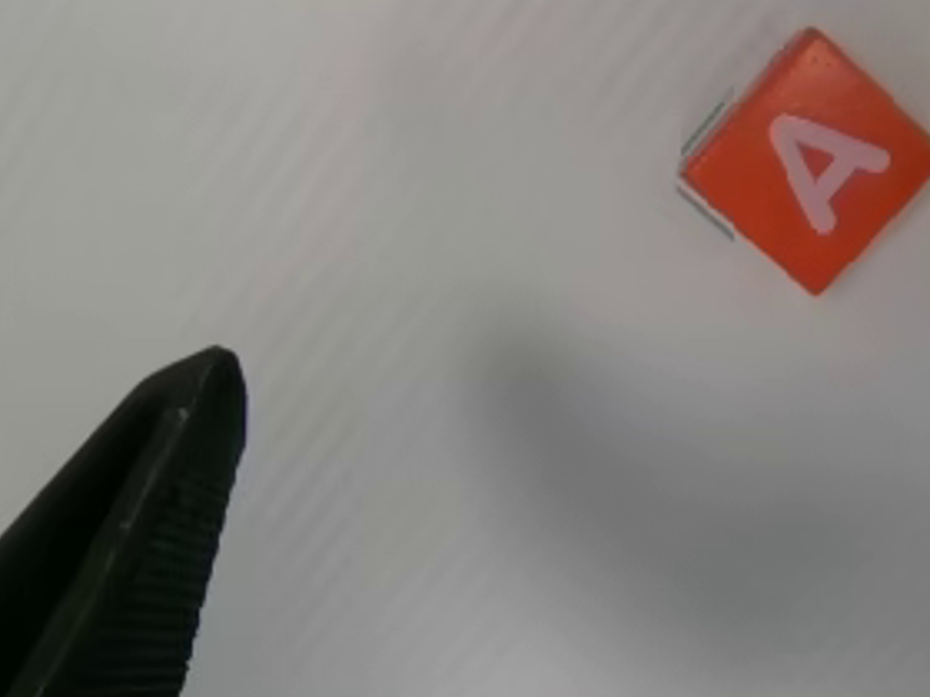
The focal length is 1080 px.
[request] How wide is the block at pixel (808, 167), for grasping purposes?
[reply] Approximately 30 mm
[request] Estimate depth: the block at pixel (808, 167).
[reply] Approximately 164 mm
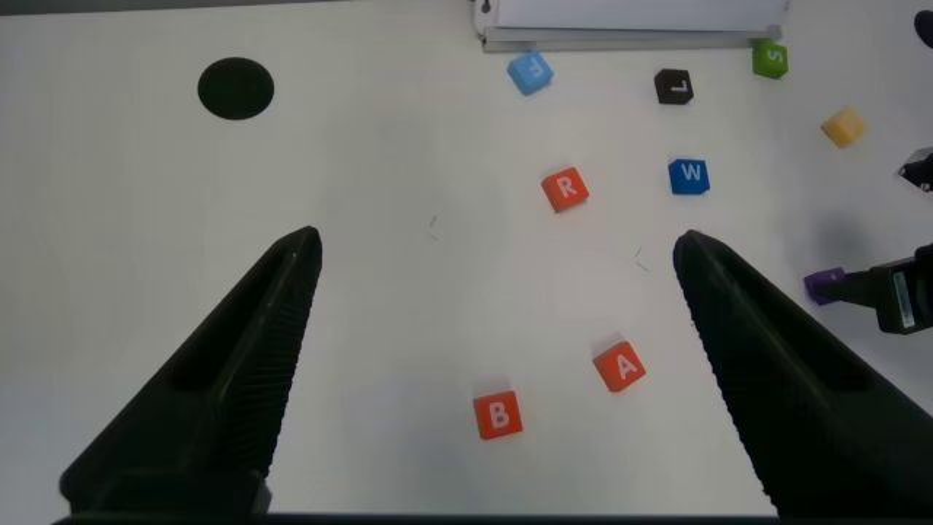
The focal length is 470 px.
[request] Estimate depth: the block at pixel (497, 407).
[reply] Approximately 344 mm
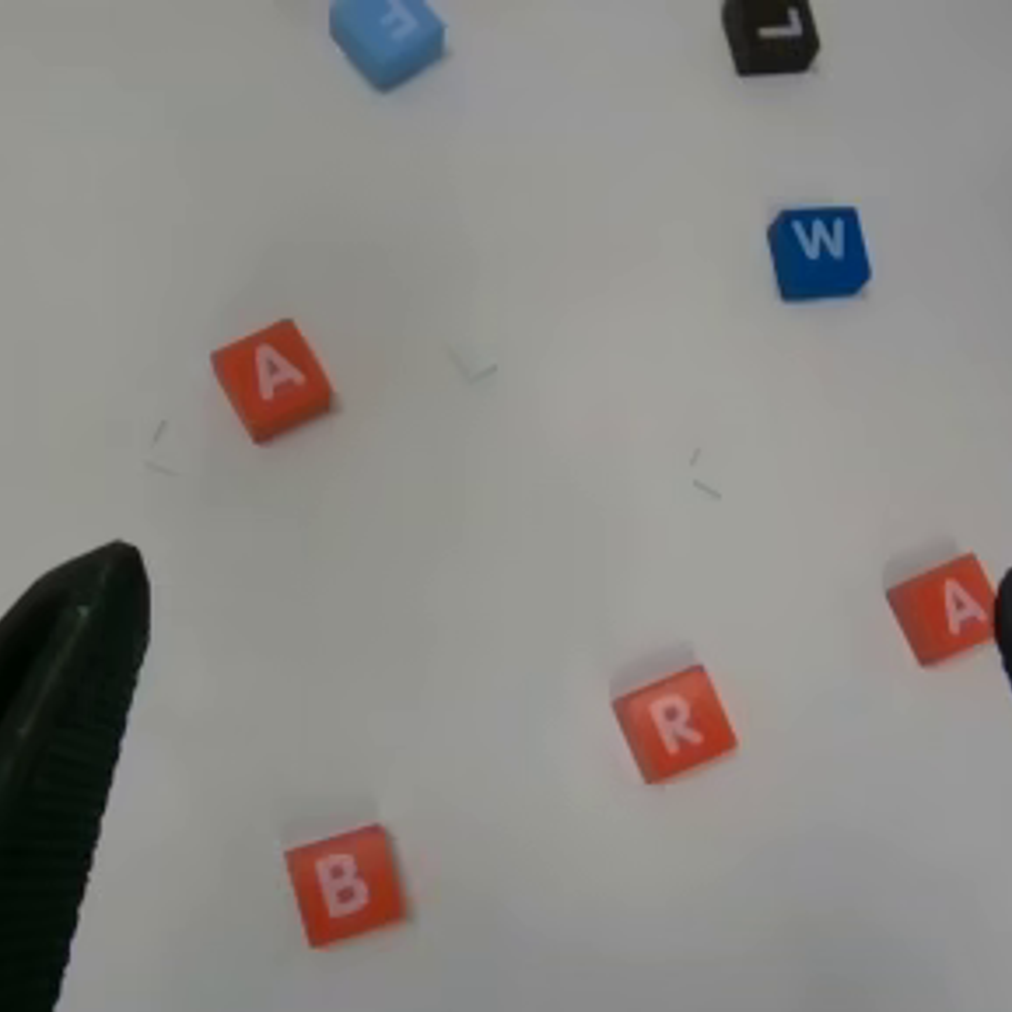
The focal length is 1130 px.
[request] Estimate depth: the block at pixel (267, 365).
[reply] Approximately 366 mm
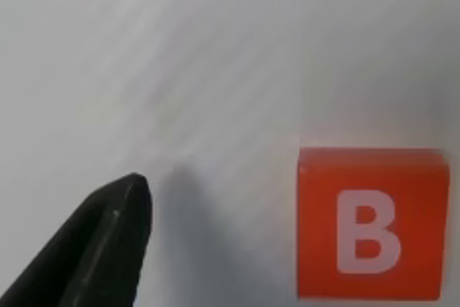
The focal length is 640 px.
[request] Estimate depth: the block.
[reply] Approximately 127 mm
